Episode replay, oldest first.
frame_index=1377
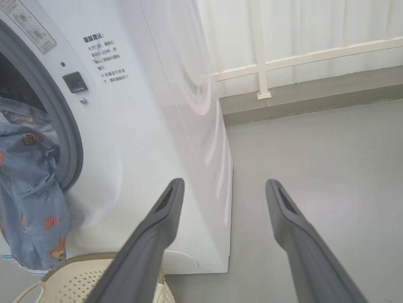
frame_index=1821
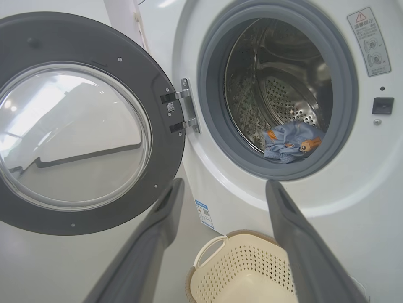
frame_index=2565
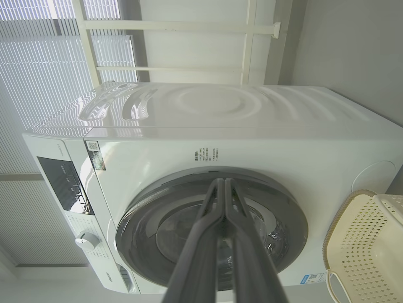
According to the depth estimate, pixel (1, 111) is 1.415 meters from the camera.
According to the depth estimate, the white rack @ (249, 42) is 1.153 meters from the camera.
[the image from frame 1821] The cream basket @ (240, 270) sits 0.565 meters from the camera.
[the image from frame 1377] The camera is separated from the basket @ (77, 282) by 0.478 meters.
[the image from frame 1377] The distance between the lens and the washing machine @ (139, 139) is 0.275 meters.
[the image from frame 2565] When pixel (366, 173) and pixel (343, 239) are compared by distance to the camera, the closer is pixel (366, 173).
